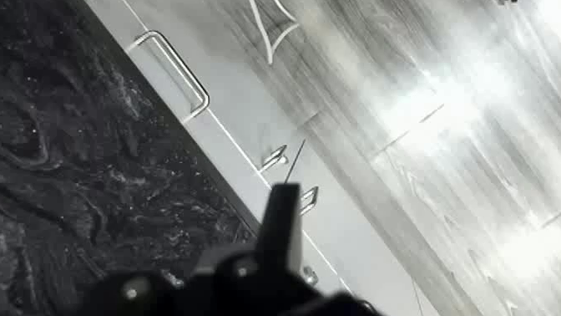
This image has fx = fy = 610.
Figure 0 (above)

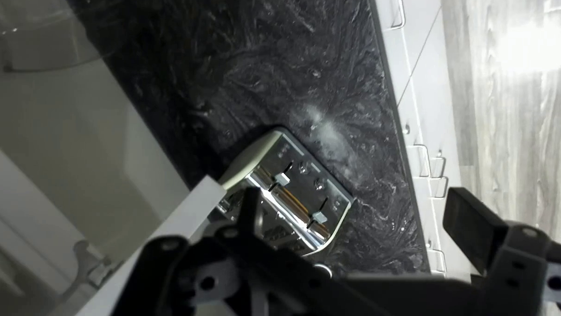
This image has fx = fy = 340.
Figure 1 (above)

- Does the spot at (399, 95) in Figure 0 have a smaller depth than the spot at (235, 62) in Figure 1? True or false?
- false
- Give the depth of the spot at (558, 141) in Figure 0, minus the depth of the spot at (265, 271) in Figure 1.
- 82.8 cm
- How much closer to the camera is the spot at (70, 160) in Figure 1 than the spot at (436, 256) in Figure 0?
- 21.2 cm
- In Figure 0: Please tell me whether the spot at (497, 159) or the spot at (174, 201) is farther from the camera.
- the spot at (497, 159)
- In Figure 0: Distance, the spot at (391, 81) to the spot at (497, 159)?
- 20.7 cm
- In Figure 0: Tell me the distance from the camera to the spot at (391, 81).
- 92.1 cm
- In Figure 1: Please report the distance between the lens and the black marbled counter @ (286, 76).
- 69.8 cm
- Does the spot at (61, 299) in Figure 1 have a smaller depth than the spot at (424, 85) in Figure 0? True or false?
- true
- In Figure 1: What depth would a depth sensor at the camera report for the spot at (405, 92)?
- 62.0 cm
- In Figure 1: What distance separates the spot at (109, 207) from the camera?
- 82.0 cm
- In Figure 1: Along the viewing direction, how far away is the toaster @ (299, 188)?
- 77.0 cm
